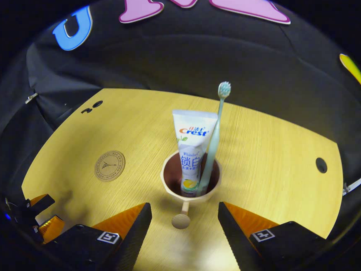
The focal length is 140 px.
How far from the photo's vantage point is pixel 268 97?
0.29m

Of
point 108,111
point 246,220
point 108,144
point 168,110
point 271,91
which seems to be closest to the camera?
point 246,220

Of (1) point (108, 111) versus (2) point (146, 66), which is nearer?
(2) point (146, 66)

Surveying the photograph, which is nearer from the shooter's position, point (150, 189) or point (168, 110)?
point (150, 189)

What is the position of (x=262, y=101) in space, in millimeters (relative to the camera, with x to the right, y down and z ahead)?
(228, -111, 312)

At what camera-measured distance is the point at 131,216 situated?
0.322ft

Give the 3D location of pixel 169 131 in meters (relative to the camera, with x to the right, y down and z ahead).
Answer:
(-0.028, -0.011, 0.336)

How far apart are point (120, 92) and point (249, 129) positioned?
54.3cm

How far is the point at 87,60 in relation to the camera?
1.170 ft

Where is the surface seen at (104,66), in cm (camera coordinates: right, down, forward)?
(-29.9, -31.4, 39.9)

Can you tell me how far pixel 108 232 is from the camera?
60 millimetres

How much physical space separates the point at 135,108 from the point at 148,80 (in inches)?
4.76

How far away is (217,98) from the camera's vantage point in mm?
388

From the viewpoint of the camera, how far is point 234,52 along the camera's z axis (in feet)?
0.71

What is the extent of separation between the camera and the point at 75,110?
0.53 m

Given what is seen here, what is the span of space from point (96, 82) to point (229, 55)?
619 mm

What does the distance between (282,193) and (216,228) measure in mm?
154

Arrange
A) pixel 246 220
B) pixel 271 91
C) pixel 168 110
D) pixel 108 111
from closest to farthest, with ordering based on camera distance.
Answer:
pixel 246 220, pixel 271 91, pixel 168 110, pixel 108 111

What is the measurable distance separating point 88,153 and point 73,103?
56.7 cm

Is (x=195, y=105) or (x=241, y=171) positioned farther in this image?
(x=195, y=105)

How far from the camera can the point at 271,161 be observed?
0.24 m

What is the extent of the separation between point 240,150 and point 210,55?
0.850ft

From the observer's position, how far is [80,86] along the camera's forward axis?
545 millimetres
